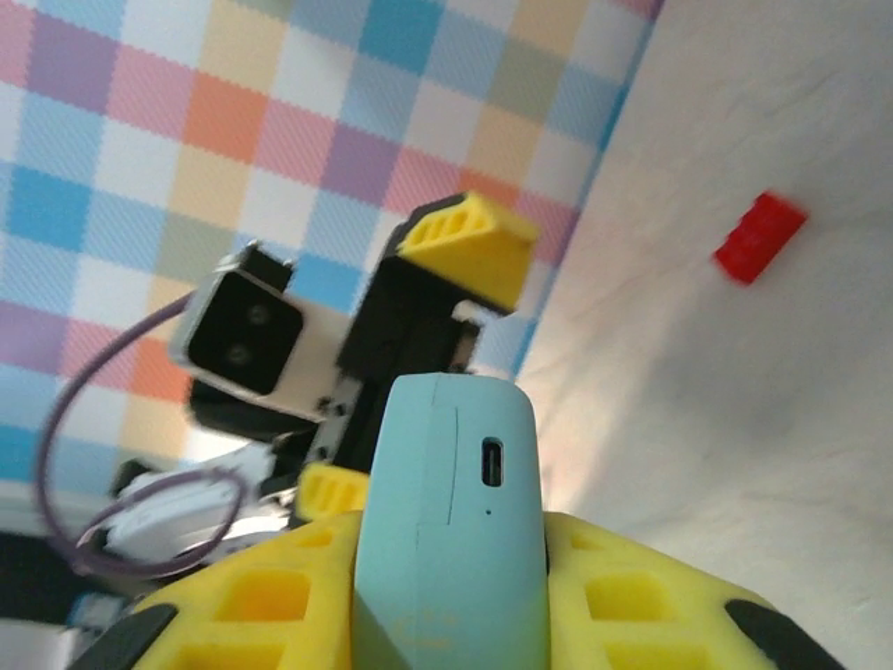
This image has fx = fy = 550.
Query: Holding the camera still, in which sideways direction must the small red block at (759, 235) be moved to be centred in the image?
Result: left
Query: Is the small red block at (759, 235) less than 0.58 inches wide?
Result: no
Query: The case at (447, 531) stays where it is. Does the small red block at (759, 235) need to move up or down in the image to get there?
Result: down
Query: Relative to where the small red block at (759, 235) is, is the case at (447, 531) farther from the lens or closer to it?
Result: closer
